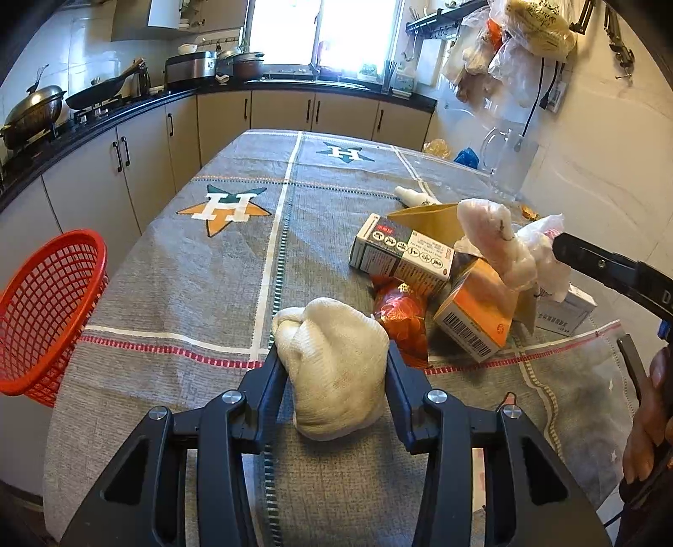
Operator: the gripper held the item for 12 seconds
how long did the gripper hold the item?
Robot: it held the item for 12 seconds.
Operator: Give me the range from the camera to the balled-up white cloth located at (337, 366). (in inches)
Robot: ~3.6 inches
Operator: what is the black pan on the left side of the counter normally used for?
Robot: frying food
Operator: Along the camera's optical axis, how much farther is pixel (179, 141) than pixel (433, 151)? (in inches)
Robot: ~7.4 inches
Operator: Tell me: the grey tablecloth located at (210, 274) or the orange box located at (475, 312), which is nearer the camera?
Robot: the orange box
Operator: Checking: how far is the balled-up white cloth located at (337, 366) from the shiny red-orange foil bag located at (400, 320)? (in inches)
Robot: ~2.6 inches
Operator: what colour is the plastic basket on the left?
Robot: red
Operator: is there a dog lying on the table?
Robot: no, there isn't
